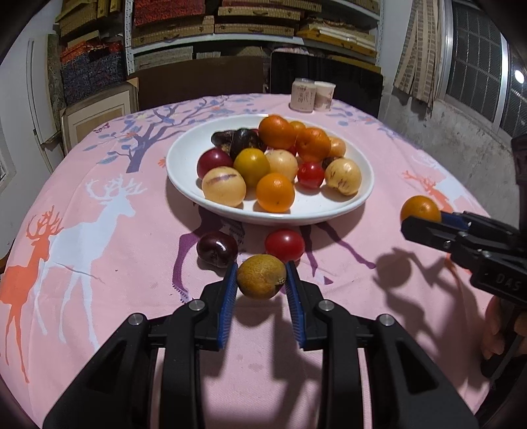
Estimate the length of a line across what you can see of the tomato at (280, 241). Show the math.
Real size ~ 3.0 cm
Endpoints: (268, 234), (302, 254)
Size in pixels = sqrt((302 - 268)**2 + (254 - 234)**2) = 39 px
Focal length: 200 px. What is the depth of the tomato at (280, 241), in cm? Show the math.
Depth = focal length * real size / size in pixels = 200 * 3.0 / 39 = 15.4 cm
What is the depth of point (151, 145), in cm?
30.9
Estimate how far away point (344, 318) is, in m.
0.07
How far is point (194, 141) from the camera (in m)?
0.27
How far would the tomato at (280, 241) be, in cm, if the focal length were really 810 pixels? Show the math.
Depth = focal length * real size / size in pixels = 810 * 3.0 / 39 = 62.3 cm
